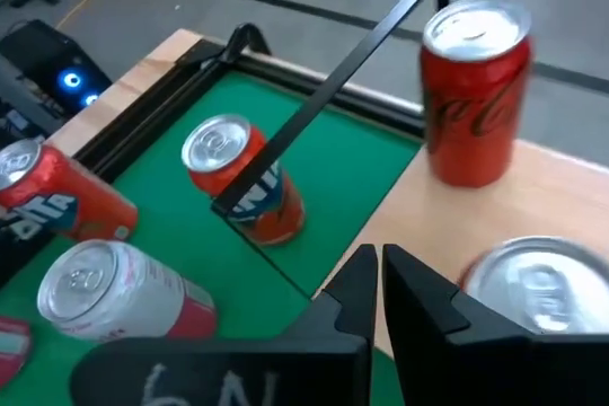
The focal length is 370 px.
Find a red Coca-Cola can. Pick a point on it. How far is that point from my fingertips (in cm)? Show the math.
Where the fingertips would meet: at (385, 263), depth ≈ 10.9 cm
Red Coca-Cola can: at (476, 54), depth ≈ 19.4 cm
Forward = object depth − fingertip depth = 19.4 − 10.9 = 8.5 cm
Right of the fingertips ≈ 5.7 cm
Down from the fingertips ≈ -9.6 cm
Straight-line distance = √(forward² + right² + down²) = √(8.5² + 5.7² + (-9.6)²) = 14.0 cm
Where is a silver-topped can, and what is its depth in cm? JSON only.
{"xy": [112, 297], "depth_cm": 22.8}
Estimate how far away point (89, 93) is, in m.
1.585
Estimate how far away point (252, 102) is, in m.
0.475
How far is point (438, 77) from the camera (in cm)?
20.9
